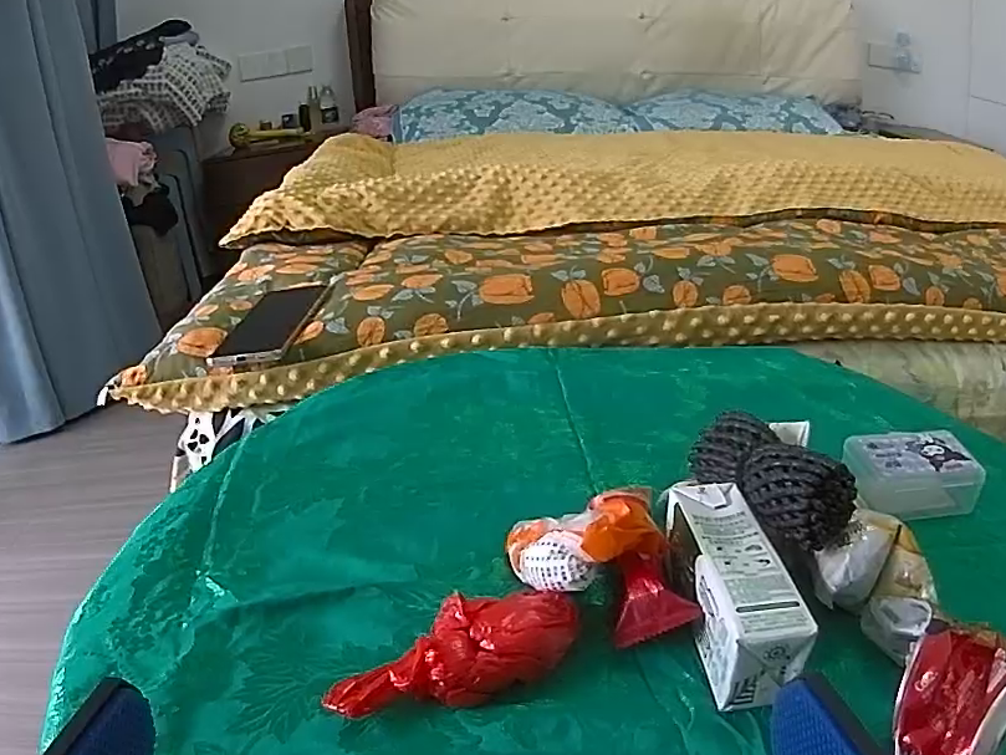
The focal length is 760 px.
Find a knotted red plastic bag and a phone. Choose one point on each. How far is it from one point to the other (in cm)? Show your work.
Knotted red plastic bag: pixel (480, 648), depth ≈ 33.2 cm
Phone: pixel (260, 340), depth ≈ 65.7 cm
Difference across the image ≈ 27.4 cm
Depth difference = 65.7 - 33.2 = 32.5 cm
Total distance = √(difference across the image² + depth difference²) = √(27.4² + 32.5²) = 42.5 cm
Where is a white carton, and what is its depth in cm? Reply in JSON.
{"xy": [757, 632], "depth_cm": 29.4}
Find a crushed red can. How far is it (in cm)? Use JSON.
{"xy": [964, 688], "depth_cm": 25.3}
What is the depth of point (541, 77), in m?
2.104
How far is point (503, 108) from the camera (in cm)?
193.3
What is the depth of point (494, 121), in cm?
189.9
